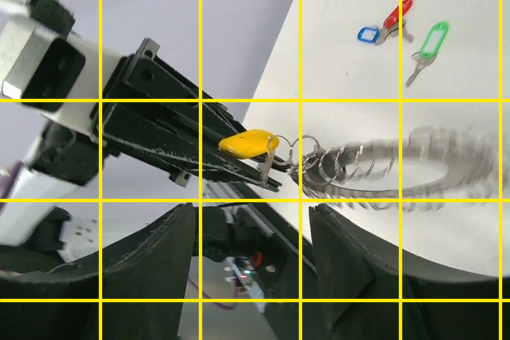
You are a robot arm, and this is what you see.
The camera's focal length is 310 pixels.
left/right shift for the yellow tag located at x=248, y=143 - 0.3 cm to the left
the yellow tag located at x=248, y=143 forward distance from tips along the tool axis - 6.1 cm
